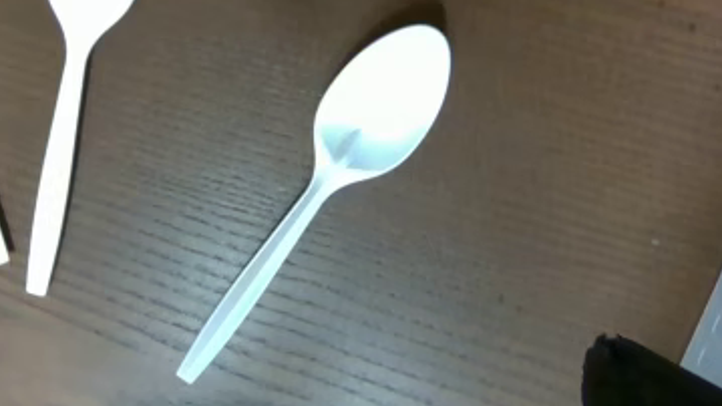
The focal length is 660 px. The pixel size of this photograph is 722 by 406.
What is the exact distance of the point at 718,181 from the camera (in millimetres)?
252

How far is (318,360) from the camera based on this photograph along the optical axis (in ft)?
0.87

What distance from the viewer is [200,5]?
0.754 feet

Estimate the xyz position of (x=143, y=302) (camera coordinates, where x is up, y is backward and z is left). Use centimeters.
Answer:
(-4.0, -25.8, 8.8)

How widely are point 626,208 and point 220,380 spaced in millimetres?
169

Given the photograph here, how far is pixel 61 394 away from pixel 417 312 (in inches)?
5.98

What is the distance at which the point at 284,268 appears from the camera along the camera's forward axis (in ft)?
0.84

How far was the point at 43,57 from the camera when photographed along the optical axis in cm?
23.2

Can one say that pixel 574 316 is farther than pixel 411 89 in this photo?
Yes

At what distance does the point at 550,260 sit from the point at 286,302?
0.10 m

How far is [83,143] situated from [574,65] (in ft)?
0.60

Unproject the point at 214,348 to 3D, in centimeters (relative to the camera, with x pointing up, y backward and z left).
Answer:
(-5.8, -26.3, 6.0)

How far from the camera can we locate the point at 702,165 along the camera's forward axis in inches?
9.86

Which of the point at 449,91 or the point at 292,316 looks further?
the point at 292,316

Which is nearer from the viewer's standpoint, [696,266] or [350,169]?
[350,169]

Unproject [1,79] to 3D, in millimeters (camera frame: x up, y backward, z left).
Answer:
(47, -234, 139)

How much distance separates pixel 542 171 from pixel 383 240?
63 millimetres

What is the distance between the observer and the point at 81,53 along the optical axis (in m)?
0.23

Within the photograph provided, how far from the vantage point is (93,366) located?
0.26m

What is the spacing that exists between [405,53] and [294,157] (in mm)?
57

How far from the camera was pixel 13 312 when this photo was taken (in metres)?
0.26
